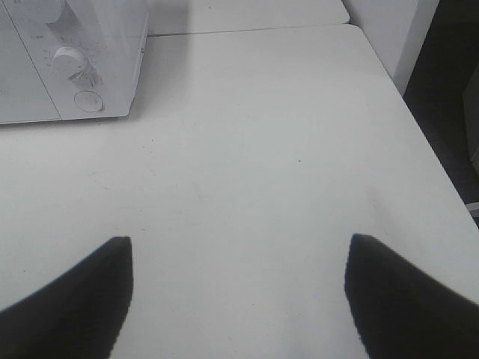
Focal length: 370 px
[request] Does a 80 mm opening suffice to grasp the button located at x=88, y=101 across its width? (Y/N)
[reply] Y
